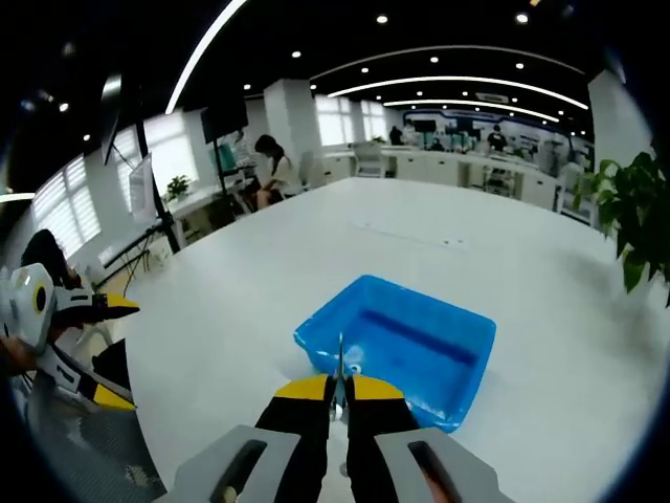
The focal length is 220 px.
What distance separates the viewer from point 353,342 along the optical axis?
9.72 inches

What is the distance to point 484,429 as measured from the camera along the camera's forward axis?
12.9 centimetres

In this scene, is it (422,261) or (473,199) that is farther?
(473,199)

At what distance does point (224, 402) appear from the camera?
0.617 ft

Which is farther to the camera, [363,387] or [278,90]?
[278,90]

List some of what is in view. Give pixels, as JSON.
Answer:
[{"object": "potted plant", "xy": [629, 210]}]

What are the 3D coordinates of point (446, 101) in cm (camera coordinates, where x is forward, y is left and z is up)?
(382.6, -270.0, 415.6)

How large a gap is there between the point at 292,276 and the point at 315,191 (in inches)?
25.78

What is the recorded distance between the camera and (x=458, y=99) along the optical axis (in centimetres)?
356.4

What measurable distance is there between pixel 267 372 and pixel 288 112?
170.24 inches

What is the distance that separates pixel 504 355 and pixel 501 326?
0.157 ft

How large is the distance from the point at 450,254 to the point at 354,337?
25.7 cm

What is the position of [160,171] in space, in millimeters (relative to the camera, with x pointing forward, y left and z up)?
(2764, 3210, 1762)

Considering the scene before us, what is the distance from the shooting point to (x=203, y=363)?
0.769 ft

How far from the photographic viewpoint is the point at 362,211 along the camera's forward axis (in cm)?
62.9

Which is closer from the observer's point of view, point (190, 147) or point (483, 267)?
point (483, 267)

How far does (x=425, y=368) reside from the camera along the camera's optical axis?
0.663 ft

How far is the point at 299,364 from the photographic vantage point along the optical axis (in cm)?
23.1
